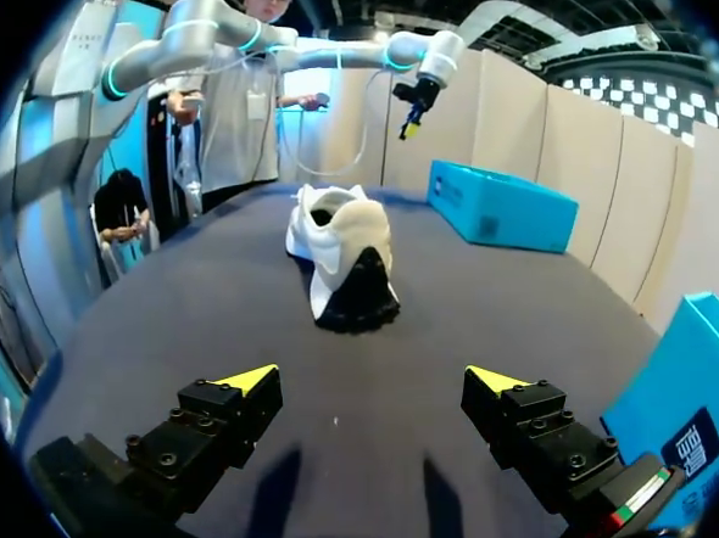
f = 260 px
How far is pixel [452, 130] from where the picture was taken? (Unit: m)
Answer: Estimated at 1.631 m.
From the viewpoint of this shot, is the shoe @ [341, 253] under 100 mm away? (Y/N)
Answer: N
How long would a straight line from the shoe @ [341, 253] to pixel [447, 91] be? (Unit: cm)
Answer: My estimate is 194.7 cm.
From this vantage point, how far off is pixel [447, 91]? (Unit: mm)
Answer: It's about 1500 mm away.
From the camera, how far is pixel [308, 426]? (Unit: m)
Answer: It's 0.156 m away.
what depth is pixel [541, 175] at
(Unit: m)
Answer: Maybe 1.820 m.
